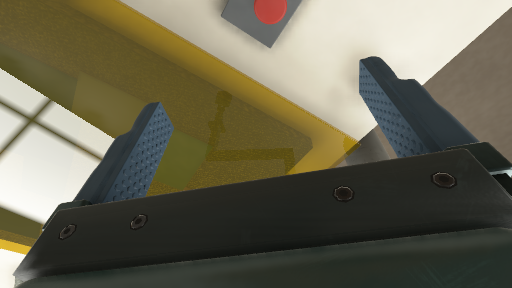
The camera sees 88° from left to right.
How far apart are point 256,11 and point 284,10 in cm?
3.7

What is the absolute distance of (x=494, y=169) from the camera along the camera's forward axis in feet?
0.22

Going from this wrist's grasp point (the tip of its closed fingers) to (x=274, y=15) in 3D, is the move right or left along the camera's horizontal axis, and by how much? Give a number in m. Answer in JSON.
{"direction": "right", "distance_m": 0.024}

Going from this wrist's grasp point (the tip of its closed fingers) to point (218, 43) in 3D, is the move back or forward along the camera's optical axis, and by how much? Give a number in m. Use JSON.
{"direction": "forward", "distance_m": 0.330}

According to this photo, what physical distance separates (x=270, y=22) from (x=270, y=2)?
0.080ft

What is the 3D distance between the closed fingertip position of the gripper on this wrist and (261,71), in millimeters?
381

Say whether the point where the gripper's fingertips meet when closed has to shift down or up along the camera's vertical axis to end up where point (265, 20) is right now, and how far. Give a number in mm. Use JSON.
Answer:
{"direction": "up", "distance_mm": 140}

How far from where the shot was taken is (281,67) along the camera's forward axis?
50.8cm

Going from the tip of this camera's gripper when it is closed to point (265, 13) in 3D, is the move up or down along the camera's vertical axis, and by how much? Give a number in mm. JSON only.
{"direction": "up", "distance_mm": 147}

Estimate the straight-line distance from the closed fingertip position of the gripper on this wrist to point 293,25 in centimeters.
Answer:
36.2

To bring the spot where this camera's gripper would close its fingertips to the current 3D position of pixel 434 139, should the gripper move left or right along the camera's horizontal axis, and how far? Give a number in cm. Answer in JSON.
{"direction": "right", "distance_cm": 5.4}

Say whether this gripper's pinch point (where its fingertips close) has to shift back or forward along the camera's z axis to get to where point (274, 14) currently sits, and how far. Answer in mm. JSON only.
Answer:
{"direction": "forward", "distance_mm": 202}

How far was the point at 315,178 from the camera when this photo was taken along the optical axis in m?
0.06

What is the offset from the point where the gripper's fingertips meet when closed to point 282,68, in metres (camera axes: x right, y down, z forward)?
(0.050, -0.118, 0.358)

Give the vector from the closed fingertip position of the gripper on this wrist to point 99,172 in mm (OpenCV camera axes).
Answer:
(-66, 39, -41)

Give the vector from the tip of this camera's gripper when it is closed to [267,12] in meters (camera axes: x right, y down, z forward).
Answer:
(0.014, -0.148, 0.200)

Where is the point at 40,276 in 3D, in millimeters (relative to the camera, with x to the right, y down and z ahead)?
(-52, 32, 63)

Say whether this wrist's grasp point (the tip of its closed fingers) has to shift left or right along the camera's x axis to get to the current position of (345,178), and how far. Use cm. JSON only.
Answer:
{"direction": "right", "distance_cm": 2.0}

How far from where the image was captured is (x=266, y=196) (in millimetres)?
64

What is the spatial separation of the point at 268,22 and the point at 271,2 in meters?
0.03
